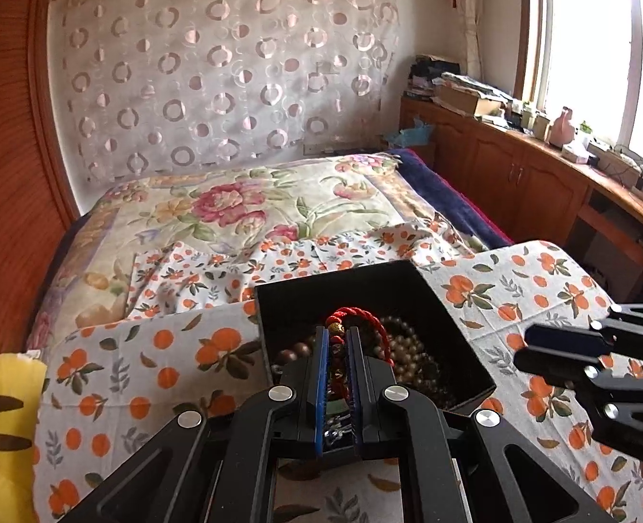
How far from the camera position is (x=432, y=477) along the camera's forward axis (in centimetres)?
4.7

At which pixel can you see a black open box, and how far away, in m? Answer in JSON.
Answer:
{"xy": [338, 278], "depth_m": 0.224}

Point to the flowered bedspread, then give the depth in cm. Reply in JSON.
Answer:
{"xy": [242, 205], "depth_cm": 97.7}

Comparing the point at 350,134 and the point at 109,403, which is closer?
the point at 109,403

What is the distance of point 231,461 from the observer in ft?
0.174

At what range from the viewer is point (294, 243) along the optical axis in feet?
2.609

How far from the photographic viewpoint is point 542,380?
192mm

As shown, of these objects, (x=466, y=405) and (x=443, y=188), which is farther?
(x=443, y=188)

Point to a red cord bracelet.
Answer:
[368,318]

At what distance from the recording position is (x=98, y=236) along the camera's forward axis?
0.765 meters

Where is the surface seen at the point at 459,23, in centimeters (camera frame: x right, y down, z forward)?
(93.9, -168.8, 139.2)

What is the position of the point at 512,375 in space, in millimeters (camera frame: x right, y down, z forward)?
(163, 99, 201)

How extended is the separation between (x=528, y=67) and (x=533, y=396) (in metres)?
2.000

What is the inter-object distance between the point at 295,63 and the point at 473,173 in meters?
1.298

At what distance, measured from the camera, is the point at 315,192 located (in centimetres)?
104.3

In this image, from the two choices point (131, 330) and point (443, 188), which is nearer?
point (131, 330)

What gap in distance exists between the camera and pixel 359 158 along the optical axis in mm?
1306

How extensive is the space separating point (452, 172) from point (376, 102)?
751 millimetres

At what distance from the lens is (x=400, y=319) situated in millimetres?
245

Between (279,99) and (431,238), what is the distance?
4.990ft
